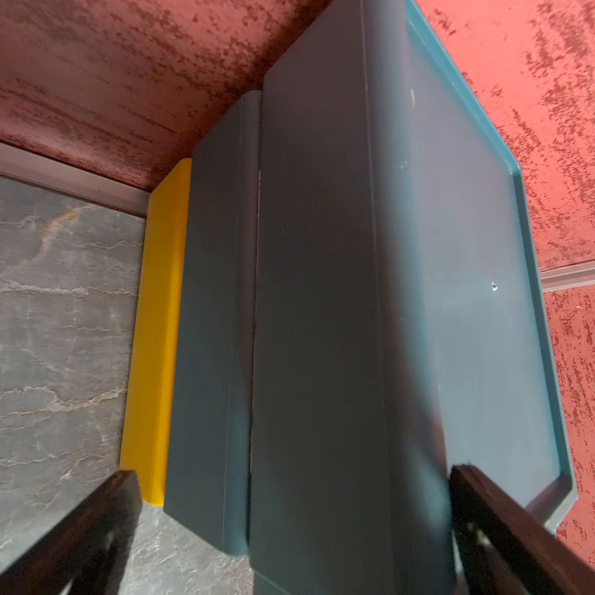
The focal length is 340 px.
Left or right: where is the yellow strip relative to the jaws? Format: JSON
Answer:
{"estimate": "left"}
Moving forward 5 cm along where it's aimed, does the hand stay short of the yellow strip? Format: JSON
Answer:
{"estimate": true}
